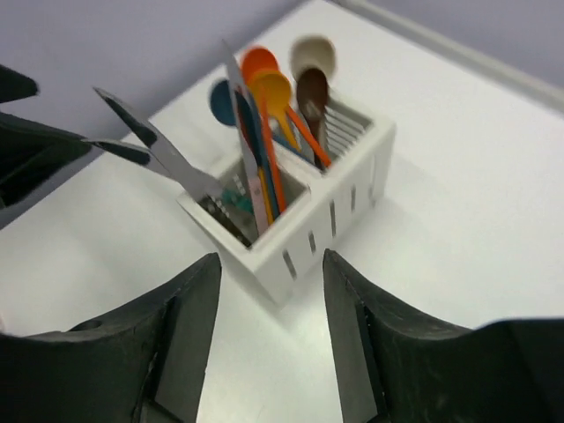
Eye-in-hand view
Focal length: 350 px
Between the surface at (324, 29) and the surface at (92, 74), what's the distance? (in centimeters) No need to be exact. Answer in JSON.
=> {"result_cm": 36}
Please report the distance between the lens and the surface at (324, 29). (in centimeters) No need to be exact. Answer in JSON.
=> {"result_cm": 57}
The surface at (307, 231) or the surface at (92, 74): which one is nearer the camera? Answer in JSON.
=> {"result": "surface at (307, 231)"}
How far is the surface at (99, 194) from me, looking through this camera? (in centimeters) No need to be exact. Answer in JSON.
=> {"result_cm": 49}
